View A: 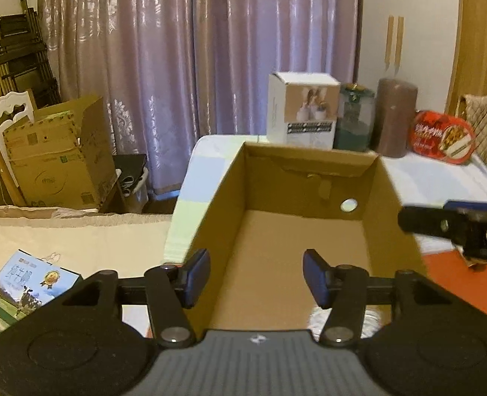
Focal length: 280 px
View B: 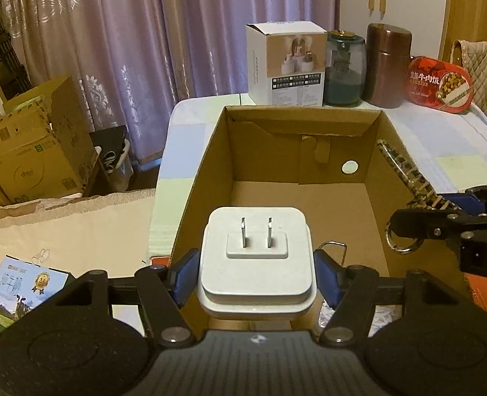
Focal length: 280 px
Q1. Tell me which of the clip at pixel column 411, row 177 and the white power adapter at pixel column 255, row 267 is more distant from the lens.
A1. The clip.

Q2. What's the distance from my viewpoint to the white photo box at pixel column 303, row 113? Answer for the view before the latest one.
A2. Roughly 57.4 cm.

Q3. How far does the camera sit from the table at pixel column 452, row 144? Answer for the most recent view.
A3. Roughly 46.9 cm.

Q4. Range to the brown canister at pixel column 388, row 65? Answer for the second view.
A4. Roughly 51.5 cm.

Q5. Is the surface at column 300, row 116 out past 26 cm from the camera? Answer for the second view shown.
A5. Yes.

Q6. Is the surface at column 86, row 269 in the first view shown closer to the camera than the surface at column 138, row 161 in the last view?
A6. Yes.

